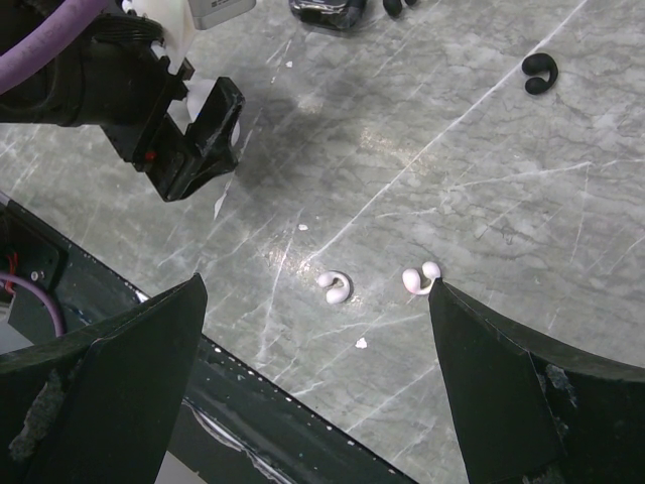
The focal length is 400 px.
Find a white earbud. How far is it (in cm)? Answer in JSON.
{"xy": [337, 294], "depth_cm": 31.4}
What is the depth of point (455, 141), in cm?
29.6
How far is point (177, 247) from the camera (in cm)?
38.1
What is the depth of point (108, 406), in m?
0.086
